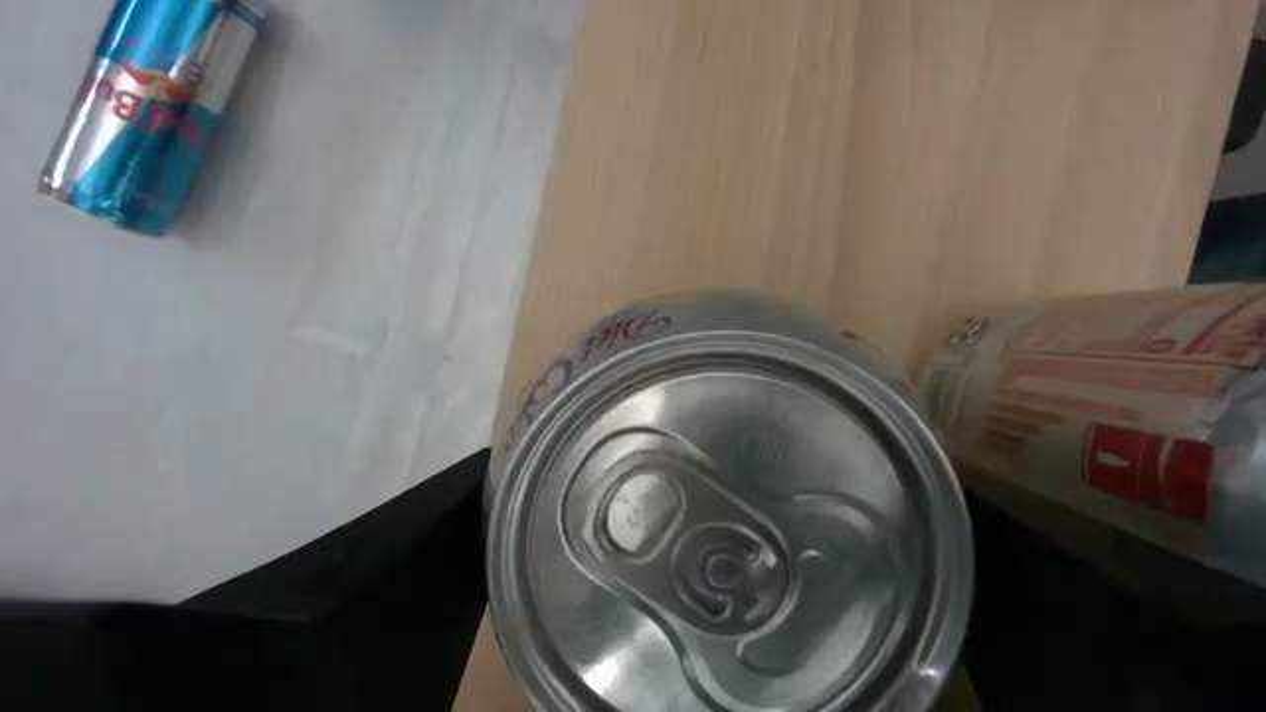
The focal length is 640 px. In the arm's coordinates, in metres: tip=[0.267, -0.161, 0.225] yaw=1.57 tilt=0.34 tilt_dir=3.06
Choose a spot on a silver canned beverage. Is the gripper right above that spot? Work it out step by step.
Silver canned beverage: pixel (730, 523)
Where the gripper would land: (697, 473)
Gap right in the image ~ 0.001 m
Gap up in the image ~ -0.002 m
Image right, in the arm's axes = (cos(yaw), sin(yaw)) = (cos(1.57), sin(1.57)) = (0.001, 1.000)
Image up, in the arm's axes = (-sin(yaw), cos(yaw)) = (-1.000, 0.001)
Move = gap right * image right + gap up * image up = 0.001 * (0.001, 1.000) + (-0.002) * (-1.000, 0.001) = (0.002, 0.001) m
Goal = tip + move = (0.267, -0.161) + (0.002, 0.001) = (0.269, -0.160) m
Length of the move = sqrt(0.002**2 + 0.001**2) = 0.002 m
Lined up (within 0.02 m)? 0.002 < 0.02, so yes
